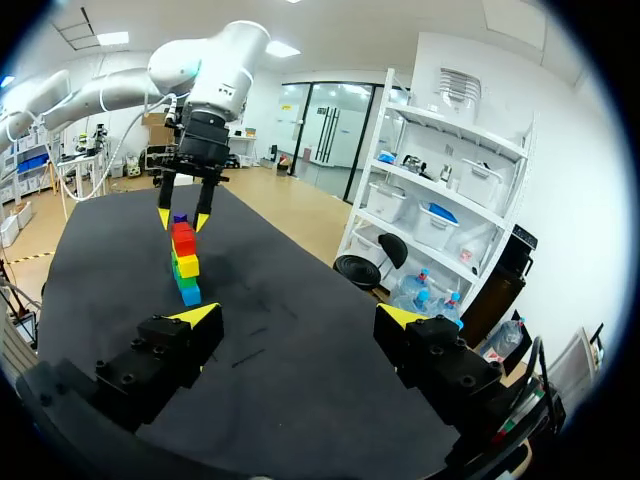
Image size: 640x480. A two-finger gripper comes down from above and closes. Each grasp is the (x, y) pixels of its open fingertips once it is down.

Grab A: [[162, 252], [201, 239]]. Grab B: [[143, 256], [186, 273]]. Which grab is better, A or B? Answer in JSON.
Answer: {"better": "A", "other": "misses"}

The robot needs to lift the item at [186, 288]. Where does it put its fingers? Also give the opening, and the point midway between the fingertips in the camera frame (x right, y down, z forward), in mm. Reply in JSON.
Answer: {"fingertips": [[169, 252], [199, 246]], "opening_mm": 56, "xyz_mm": [-204, 26, 311]}

